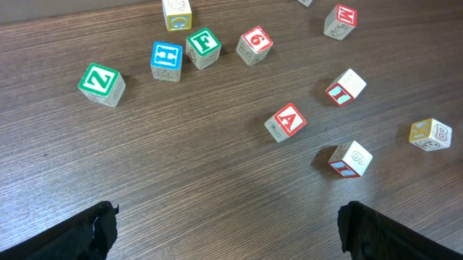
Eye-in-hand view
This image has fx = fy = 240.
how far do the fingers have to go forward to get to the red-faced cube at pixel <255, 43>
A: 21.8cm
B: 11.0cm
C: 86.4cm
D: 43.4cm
A: 21.8cm

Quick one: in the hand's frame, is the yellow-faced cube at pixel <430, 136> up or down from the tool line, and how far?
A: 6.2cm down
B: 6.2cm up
A: 6.2cm down

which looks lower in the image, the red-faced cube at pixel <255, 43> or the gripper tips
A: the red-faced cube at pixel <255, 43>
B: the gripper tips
B: the gripper tips

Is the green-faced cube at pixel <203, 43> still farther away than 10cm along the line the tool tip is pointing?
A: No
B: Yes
B: Yes

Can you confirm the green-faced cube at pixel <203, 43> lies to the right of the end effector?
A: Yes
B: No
B: No

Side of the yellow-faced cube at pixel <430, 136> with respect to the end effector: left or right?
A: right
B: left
A: right

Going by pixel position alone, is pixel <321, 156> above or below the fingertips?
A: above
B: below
A: above

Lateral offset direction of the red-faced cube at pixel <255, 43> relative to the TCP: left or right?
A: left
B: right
B: right

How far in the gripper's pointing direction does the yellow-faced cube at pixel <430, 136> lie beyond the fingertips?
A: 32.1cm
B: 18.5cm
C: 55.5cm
B: 18.5cm

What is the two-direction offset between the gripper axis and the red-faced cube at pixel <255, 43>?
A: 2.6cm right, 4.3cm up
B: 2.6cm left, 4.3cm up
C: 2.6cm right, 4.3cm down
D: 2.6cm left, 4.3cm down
A: 2.6cm right, 4.3cm up

